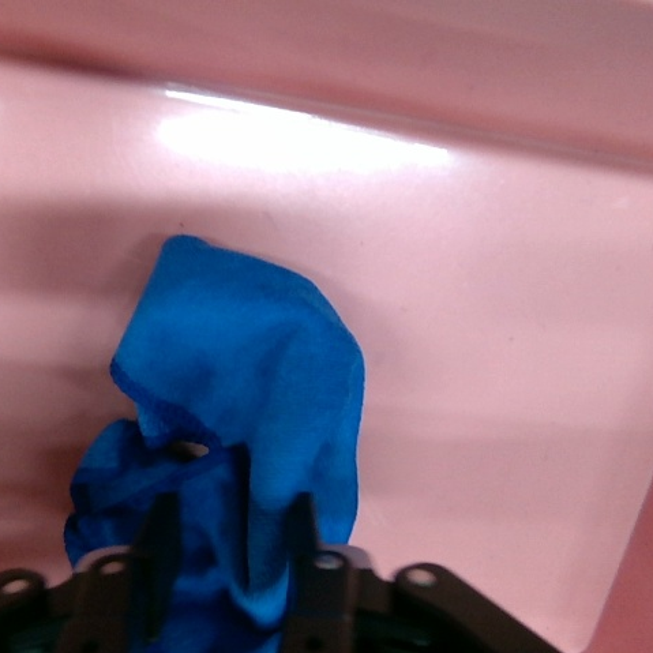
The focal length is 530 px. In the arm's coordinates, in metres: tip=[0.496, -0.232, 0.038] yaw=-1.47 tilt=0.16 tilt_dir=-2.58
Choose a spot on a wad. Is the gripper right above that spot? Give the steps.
Wad: pixel (237, 409)
Where the gripper would land: (233, 521)
Offset right in the picture ≈ 0.002 m
Offset up in the picture ≈ 0.033 m
Picture right, in the arm's axes = (cos(yaw), sin(yaw)) = (cos(-1.47), sin(-1.47)) = (0.101, -0.995)
Picture up, in the arm's axes = (-sin(yaw), cos(yaw)) = (0.995, 0.101)
Move = offset right × picture right + offset up × picture up = 0.002 × (0.101, -0.995) + 0.033 × (0.995, 0.101) = (0.033, 0.001) m
Goal = tip + move = (0.496, -0.232) + (0.033, 0.001) = (0.529, -0.231) m
Distance to move = √(0.033² + 0.001²) = 0.033 m
Lined up (within 0.02 m)? 0.033 ≥ 0.02, so no
